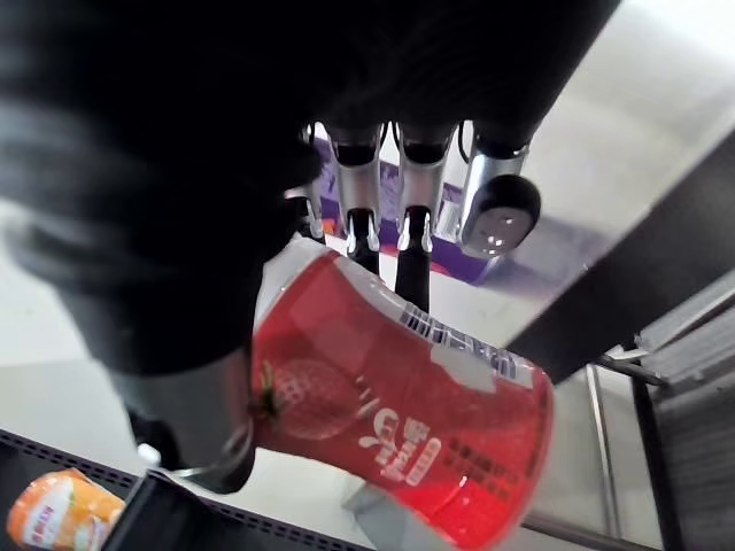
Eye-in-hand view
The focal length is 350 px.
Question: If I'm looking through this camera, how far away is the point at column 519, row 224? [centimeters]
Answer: ~11.2 centimeters

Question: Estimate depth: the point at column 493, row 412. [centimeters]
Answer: ~9.4 centimeters

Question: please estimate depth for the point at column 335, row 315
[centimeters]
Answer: ~9.2 centimeters

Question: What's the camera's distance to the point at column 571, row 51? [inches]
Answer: ~2.6 inches

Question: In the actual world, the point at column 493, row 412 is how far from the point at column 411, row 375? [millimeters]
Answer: ~25 millimeters

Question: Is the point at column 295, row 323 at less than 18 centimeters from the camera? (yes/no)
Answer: yes

